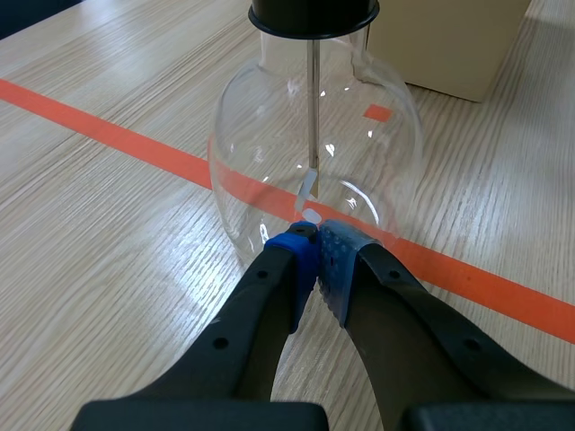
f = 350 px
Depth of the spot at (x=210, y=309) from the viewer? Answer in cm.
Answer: Its depth is about 17.3 centimetres.
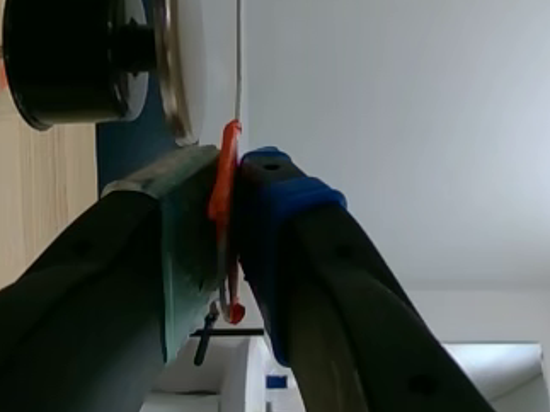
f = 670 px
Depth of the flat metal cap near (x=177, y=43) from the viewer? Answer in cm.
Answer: Its depth is about 14.4 centimetres.
